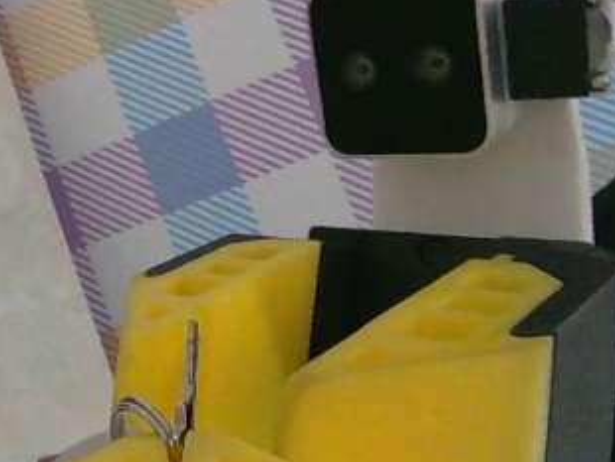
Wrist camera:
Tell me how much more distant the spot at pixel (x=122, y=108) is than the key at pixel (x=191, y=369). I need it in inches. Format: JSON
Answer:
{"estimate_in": 25.3}
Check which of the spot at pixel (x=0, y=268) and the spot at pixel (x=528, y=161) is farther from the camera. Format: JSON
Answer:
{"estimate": "spot at pixel (x=0, y=268)"}
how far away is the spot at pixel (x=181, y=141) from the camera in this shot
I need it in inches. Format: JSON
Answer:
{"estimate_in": 30.2}
